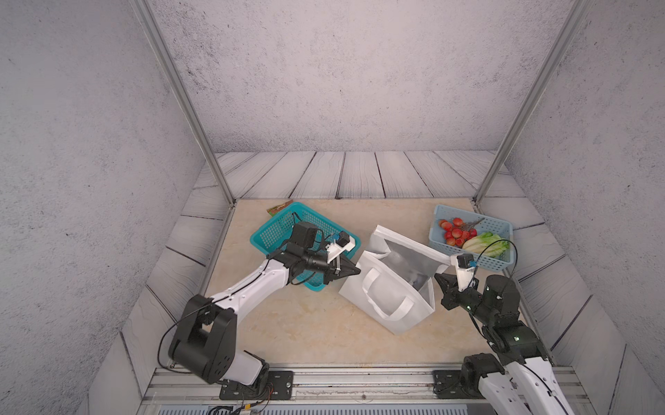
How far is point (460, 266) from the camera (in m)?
0.654
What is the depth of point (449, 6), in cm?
72.8
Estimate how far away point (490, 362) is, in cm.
65.9
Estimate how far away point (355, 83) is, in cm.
88.0
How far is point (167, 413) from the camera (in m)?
0.709
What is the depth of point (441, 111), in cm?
95.5
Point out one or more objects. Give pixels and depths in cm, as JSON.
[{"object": "green brown snack packet", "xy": [272, 211], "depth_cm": 117.5}]
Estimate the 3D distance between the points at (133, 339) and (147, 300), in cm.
10.0
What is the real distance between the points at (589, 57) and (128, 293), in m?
1.372
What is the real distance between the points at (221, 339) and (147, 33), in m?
0.865
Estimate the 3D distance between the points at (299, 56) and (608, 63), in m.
0.829
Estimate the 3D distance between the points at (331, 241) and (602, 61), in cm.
83.6
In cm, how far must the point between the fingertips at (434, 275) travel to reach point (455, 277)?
10.7
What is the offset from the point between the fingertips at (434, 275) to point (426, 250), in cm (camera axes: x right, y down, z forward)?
-4.4, -8.0, -5.6
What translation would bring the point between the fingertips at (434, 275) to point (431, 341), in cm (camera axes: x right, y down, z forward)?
1.4, 22.5, 6.7
